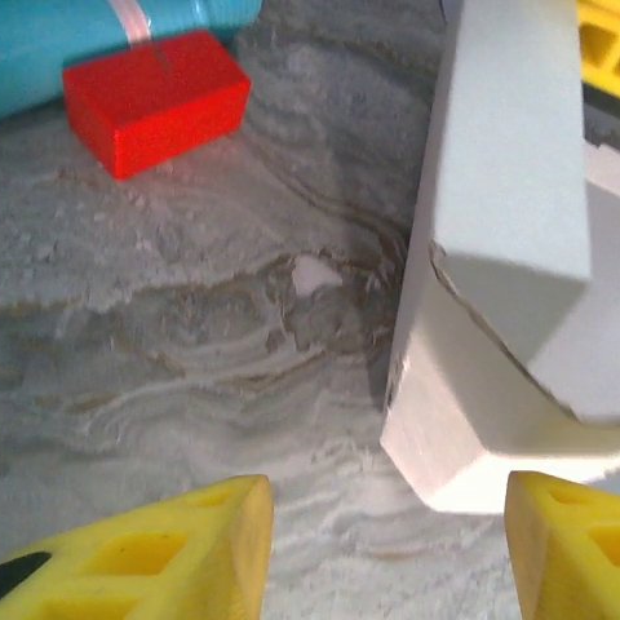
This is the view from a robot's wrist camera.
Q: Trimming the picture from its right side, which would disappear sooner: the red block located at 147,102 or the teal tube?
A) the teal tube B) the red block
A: B) the red block
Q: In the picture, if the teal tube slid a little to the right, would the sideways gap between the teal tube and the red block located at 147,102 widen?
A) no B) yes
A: A) no
